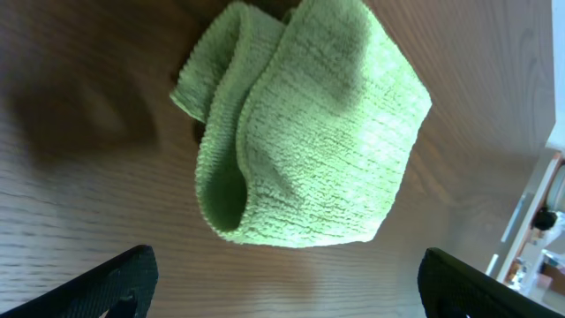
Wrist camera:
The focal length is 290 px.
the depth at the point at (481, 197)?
about 0.522 m
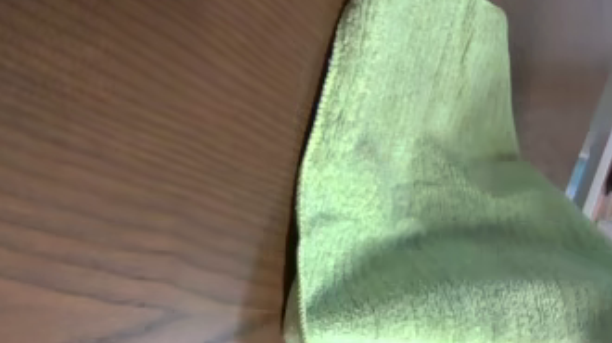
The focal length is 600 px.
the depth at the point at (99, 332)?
about 0.210 m
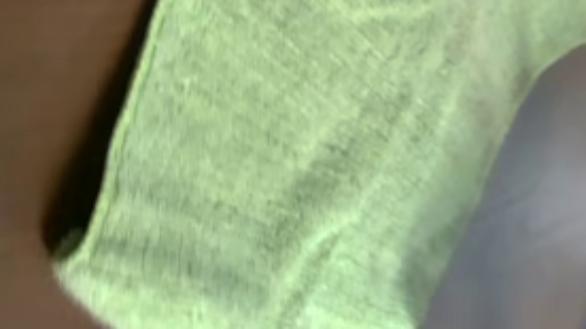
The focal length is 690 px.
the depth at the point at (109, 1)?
about 0.169 m
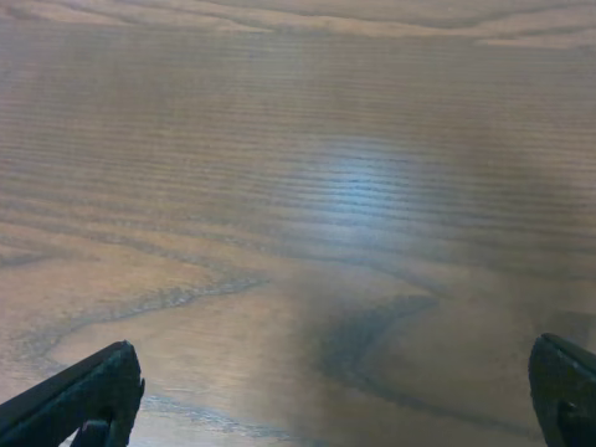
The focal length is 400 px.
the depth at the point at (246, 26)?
about 0.284 m
